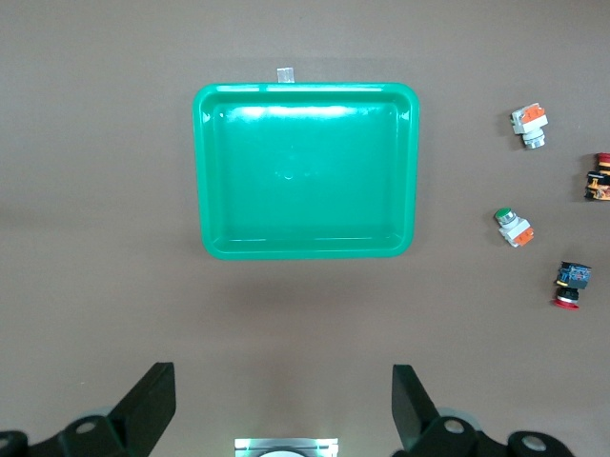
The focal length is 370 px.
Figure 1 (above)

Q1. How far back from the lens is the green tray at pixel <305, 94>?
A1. 22 inches

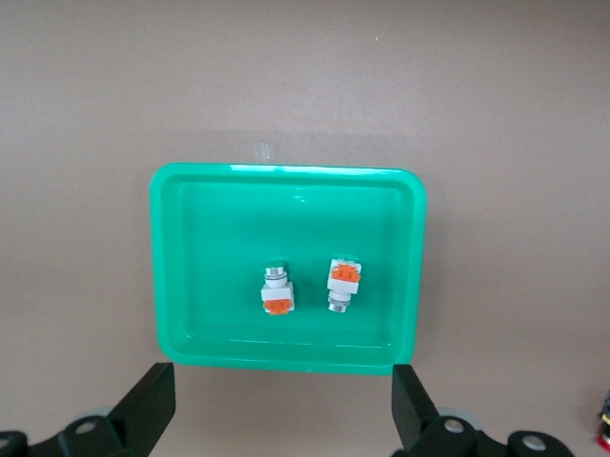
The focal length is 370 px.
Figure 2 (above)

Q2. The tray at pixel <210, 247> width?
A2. 13 inches

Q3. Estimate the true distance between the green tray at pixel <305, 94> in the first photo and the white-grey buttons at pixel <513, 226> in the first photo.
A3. 16 inches

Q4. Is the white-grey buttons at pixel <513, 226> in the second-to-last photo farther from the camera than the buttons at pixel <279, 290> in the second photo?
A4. yep

